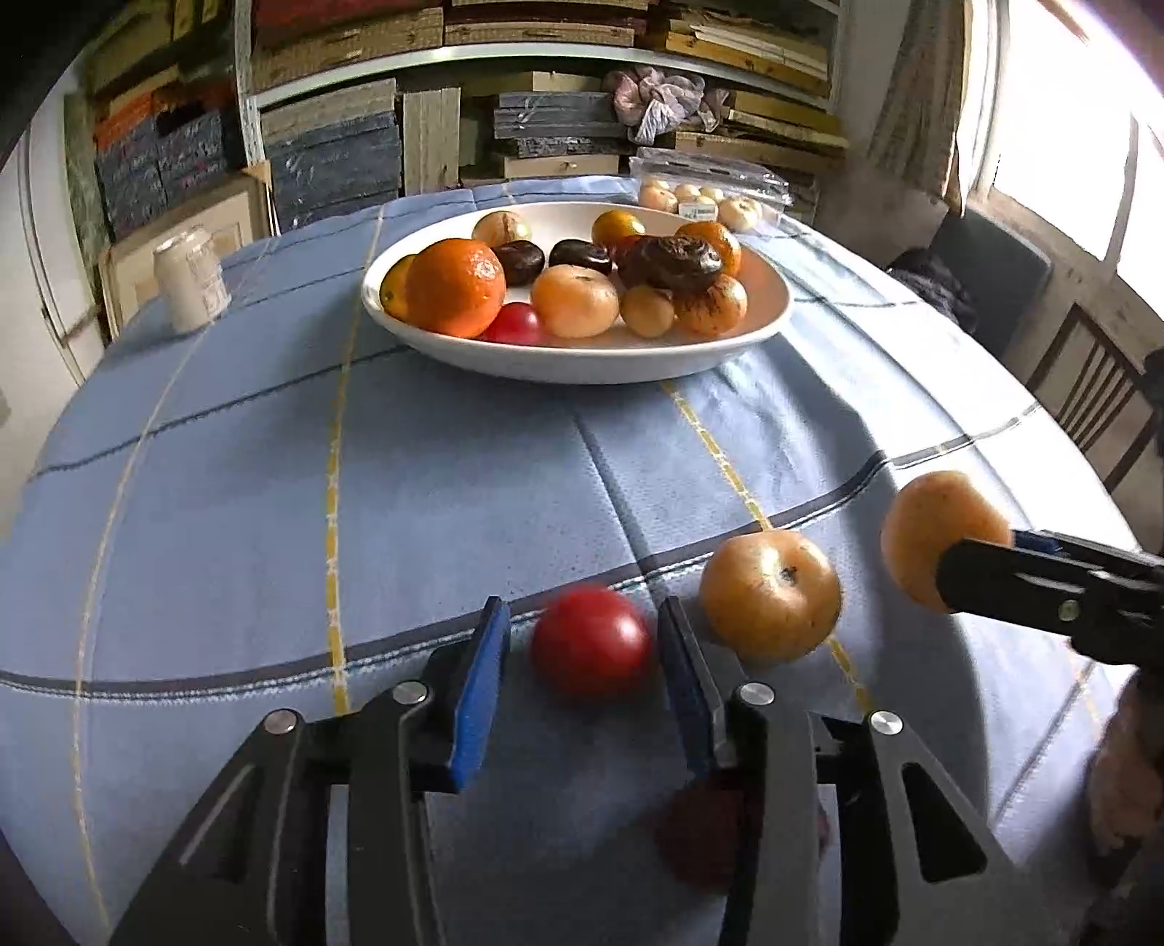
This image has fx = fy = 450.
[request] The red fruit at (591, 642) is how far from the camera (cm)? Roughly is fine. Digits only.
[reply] 10
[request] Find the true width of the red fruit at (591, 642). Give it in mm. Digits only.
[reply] 31
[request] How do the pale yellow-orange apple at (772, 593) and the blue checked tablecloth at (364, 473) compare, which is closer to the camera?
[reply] pale yellow-orange apple
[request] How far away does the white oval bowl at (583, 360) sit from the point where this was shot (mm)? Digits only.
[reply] 162
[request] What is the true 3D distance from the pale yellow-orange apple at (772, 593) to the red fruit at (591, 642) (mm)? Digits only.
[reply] 51
